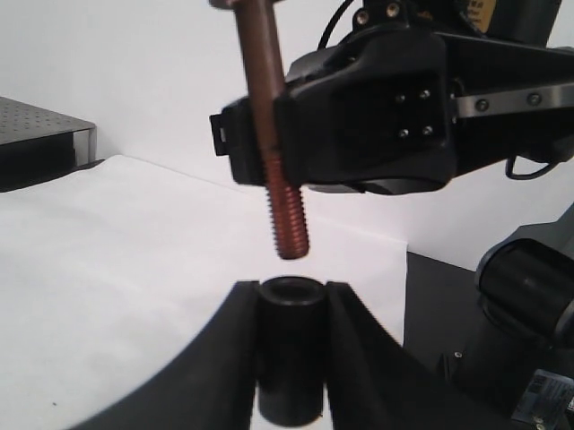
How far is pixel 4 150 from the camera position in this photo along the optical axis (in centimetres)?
67.9

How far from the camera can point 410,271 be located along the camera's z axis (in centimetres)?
68.3

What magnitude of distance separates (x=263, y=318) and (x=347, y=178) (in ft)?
0.23

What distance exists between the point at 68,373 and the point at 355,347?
1.278 ft

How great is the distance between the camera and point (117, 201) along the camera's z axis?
2.244 ft

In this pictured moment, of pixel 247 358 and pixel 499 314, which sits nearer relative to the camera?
pixel 247 358

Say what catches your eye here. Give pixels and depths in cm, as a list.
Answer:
- upright black sleeve (289, 355): 10.4 cm

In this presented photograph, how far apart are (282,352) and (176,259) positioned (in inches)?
19.35

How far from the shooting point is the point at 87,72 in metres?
0.80

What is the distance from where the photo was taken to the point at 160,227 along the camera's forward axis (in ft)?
2.08

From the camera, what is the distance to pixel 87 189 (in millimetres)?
704

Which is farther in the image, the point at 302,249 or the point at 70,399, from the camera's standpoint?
the point at 70,399

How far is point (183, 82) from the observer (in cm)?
74.7

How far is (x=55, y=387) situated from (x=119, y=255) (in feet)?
0.66

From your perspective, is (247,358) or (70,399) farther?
(70,399)

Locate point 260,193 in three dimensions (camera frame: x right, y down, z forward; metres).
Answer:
(-0.049, -0.004, 0.807)

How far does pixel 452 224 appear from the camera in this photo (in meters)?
0.70

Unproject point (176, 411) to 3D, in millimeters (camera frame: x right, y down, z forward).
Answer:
(-15, 30, 62)
